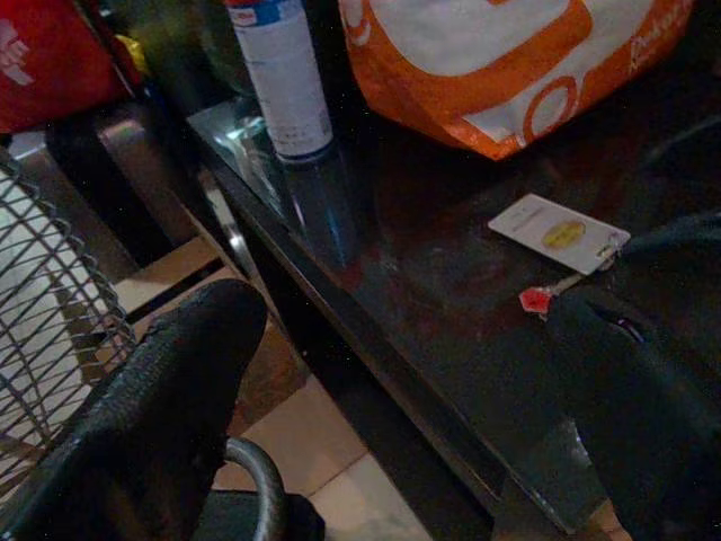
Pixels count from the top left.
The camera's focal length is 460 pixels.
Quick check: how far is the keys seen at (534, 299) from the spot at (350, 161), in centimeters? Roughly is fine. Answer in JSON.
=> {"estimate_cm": 24}
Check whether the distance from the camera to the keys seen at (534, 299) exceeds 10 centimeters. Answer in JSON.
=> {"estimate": true}
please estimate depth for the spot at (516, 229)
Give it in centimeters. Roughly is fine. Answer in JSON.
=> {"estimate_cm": 34}
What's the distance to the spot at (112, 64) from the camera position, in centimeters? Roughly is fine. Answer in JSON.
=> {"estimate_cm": 84}
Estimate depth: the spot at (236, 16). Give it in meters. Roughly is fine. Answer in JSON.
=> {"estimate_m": 0.36}
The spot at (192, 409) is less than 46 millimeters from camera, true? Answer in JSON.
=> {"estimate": false}
